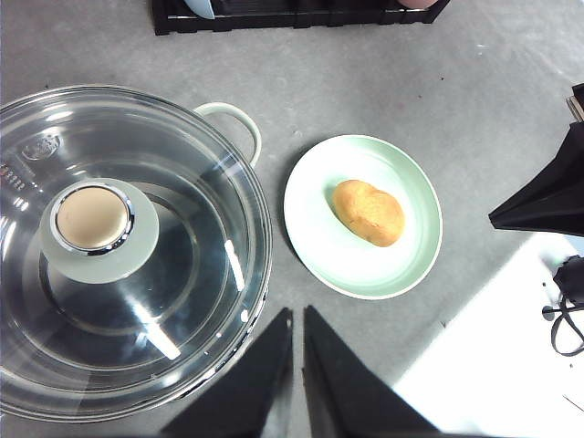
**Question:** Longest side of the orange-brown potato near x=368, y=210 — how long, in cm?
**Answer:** 9.3 cm

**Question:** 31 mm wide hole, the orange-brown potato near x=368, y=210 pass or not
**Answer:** No

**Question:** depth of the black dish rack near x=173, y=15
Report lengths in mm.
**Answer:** 502 mm

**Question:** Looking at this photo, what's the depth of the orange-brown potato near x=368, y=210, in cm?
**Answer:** 47.2 cm

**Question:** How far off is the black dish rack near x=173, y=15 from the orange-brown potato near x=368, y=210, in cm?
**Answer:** 33.0 cm

